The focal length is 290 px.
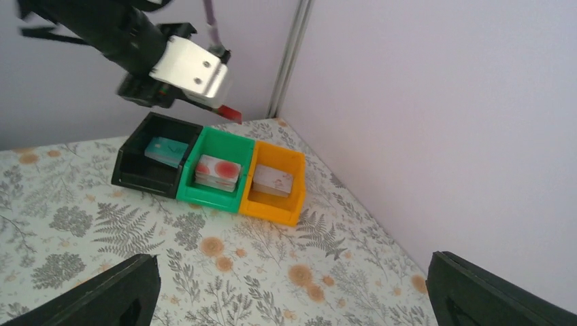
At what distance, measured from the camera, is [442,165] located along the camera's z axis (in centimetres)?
55.9

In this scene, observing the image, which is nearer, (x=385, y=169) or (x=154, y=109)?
(x=385, y=169)

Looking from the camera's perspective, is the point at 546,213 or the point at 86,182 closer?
the point at 546,213

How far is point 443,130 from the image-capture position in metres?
0.544

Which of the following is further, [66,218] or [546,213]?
[66,218]

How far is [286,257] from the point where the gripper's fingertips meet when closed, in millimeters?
492

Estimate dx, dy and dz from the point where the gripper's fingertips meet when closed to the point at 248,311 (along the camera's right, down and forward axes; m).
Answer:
(-0.068, 0.203, 0.376)

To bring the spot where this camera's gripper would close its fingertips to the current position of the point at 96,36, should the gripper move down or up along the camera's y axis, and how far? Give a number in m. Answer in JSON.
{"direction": "up", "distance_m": 0.149}

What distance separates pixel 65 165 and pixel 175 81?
0.445 metres

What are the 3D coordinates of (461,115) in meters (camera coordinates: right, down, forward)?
(0.305, -0.090, 0.515)

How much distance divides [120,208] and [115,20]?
1.269 feet

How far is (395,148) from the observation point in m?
0.635

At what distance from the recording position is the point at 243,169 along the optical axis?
0.601 metres

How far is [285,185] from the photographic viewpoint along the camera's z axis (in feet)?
2.151

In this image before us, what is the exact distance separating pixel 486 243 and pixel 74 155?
82.1cm

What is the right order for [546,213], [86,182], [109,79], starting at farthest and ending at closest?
1. [109,79]
2. [86,182]
3. [546,213]

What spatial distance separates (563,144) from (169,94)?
0.531m

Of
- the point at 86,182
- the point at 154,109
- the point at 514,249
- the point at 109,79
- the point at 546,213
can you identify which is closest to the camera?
the point at 546,213

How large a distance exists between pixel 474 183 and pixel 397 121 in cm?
18.9

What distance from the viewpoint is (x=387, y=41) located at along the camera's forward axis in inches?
23.55

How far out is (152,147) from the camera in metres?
0.646

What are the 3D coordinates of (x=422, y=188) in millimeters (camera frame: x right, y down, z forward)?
(275, 47, 604)

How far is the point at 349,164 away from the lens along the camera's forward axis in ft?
2.466

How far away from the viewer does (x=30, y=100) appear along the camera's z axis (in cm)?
56.5

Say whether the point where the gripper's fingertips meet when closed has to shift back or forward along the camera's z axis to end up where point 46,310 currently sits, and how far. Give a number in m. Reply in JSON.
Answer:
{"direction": "back", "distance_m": 0.036}

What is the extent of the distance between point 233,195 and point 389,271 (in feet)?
1.213

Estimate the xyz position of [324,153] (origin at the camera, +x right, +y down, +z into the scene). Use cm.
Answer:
(9.8, -3.3, 81.9)
